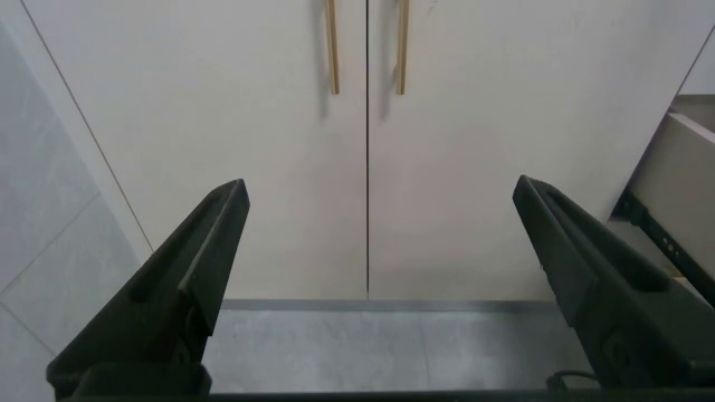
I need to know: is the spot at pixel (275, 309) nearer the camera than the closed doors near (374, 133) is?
no

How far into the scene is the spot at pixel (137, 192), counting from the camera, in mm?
593

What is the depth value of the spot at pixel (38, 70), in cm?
46.6

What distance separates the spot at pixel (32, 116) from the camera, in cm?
47.2

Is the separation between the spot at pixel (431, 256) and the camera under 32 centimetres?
no

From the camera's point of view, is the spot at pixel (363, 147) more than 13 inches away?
yes

